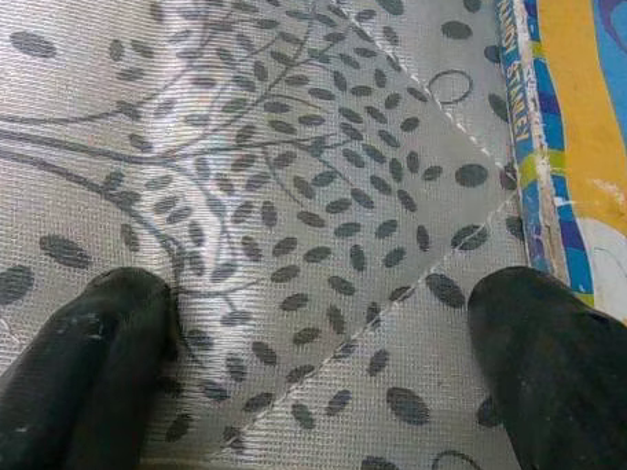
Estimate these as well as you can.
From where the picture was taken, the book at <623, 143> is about 12.0 centimeters away.
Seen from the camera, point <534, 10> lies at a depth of 13.2 centimeters.
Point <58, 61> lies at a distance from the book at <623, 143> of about 11.6 centimeters.
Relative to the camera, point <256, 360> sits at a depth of 9.4 centimeters.
